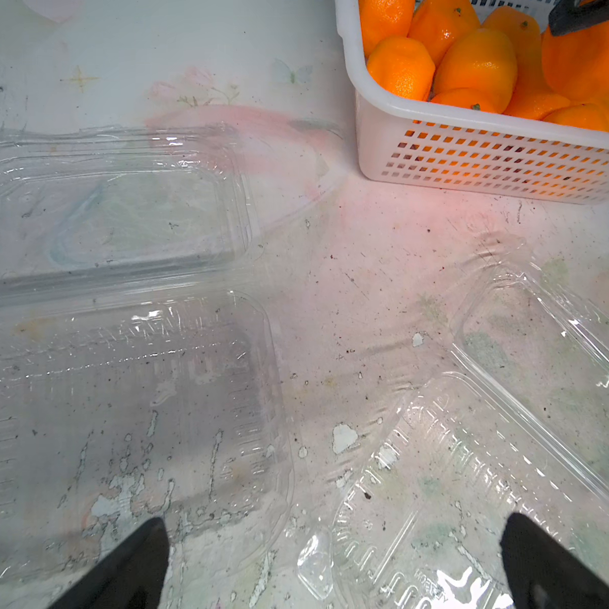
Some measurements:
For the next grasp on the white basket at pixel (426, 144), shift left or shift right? right
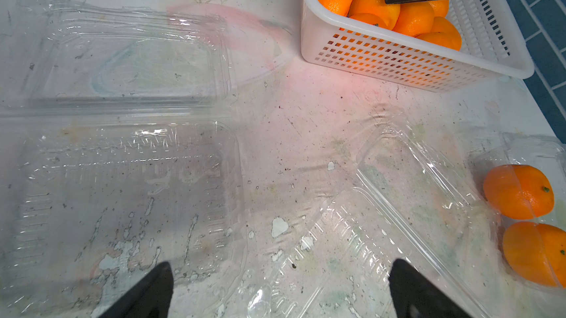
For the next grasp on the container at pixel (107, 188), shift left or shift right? left
